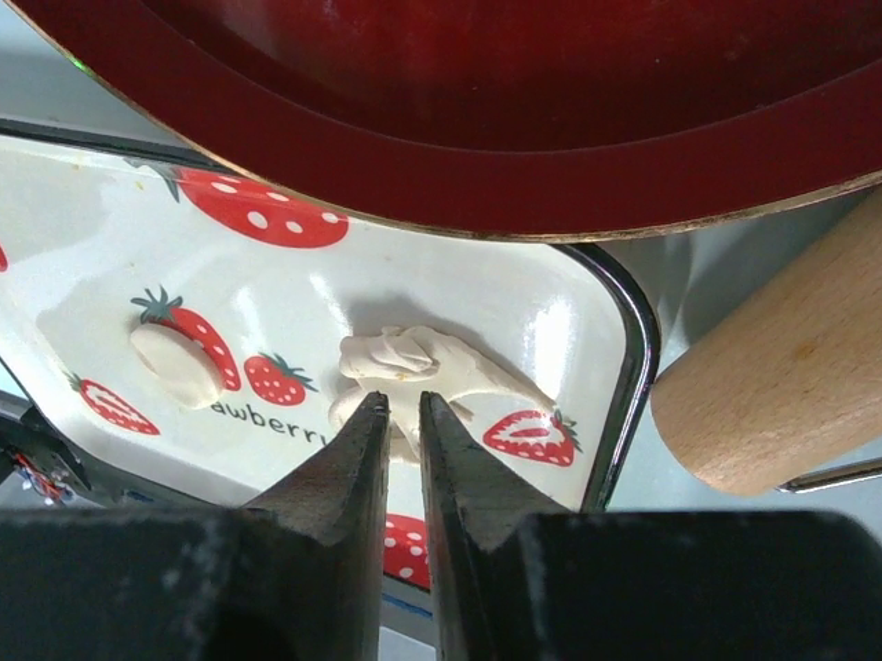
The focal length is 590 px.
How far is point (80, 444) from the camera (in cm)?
42.1
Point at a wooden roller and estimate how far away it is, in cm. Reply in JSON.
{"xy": [849, 350], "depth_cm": 11.7}
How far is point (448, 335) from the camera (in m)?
0.206
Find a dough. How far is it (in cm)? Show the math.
Position in the image: (175, 361)
Endpoints: (139, 326), (214, 401)
Apparent span = √((214 - 139)² + (401 - 326)²) = 106 px
True span ≈ 5.2 cm
Distance from the camera = focal length × true span / apparent span = 590 × 5.2 / 106 = 28.9 cm
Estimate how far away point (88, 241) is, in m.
0.260
